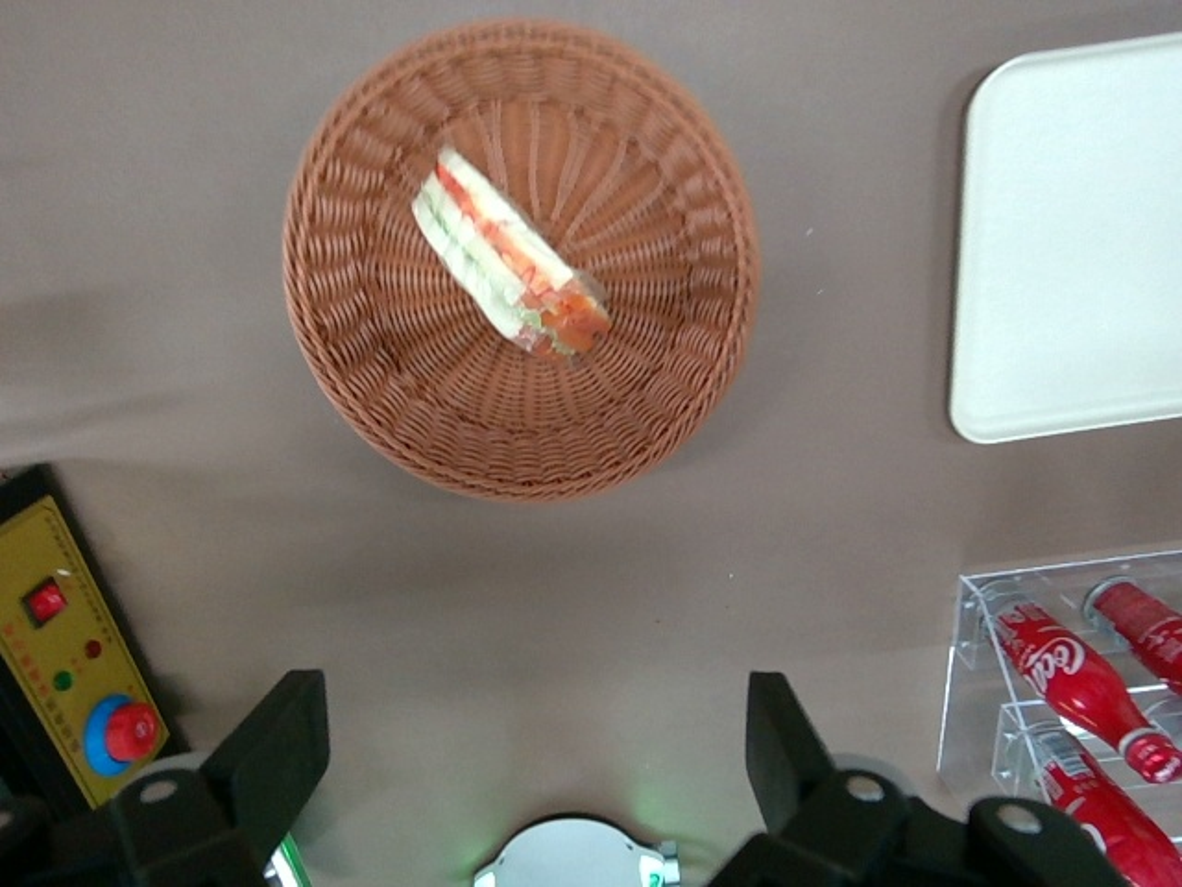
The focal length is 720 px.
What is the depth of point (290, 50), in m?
0.439
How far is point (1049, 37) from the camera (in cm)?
45.6
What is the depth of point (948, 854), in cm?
9.7
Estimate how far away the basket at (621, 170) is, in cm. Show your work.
Actual span ≈ 28.7 cm
Opposite edges: (285, 260), (756, 260)
Apparent span = 756 − 285 = 471 px
Depth = focal length × actual span ÷ apparent span = 720 × 28.7 ÷ 471 = 43.9 cm
